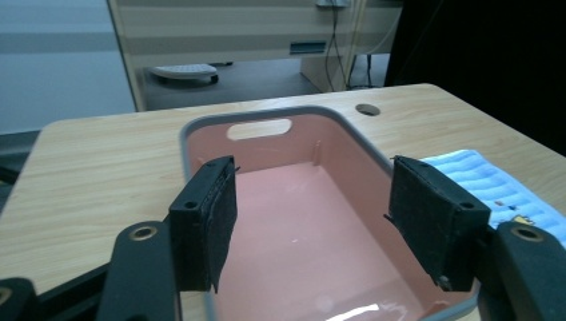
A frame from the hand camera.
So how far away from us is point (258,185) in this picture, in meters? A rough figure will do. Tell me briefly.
From where the picture was taken, point (258,185) is about 0.37 m away.
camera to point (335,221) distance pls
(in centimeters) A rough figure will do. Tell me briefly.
Looking through the camera, point (335,221) is about 34 cm away.
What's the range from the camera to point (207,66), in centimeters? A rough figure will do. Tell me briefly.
The camera is separated from point (207,66) by 193 cm.
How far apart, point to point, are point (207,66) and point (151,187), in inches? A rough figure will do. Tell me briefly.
The vector from point (207,66) to point (151,187) has a length of 69 in.
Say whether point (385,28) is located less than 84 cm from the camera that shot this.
No.
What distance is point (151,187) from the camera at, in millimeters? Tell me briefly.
From where the picture was taken, point (151,187) is about 360 mm away.
